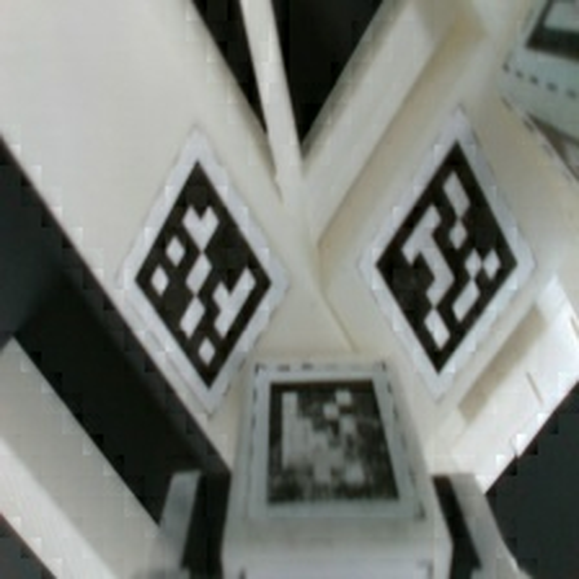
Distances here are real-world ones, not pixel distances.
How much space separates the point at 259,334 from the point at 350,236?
0.070ft

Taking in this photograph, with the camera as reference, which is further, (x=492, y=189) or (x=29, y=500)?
(x=29, y=500)

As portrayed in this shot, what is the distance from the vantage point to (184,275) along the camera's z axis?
8.1 cm

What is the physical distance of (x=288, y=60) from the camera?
0.523 feet

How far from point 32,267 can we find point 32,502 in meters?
0.061

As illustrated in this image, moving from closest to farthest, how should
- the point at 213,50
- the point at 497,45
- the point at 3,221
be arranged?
the point at 497,45 → the point at 213,50 → the point at 3,221

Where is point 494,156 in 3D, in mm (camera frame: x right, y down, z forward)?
(37, -13, 75)

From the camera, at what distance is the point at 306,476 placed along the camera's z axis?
0.062 m

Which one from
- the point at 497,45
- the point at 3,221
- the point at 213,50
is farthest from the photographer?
the point at 3,221

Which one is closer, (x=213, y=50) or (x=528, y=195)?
(x=528, y=195)

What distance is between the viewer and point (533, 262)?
79 mm

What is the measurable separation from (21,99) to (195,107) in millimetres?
31

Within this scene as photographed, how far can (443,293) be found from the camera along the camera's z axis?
81mm

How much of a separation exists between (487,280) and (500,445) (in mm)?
110

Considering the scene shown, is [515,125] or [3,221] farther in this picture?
[3,221]

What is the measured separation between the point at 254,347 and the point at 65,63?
0.045 meters

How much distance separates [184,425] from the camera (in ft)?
0.668

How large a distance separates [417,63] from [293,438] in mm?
47

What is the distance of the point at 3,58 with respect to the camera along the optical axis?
72 mm

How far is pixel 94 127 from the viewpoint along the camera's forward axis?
7.5cm

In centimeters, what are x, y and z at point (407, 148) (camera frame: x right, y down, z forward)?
(2.1, -1.4, 7.7)

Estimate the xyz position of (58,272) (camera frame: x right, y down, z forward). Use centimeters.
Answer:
(-10.7, -0.3, 18.6)

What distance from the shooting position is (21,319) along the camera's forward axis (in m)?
0.193
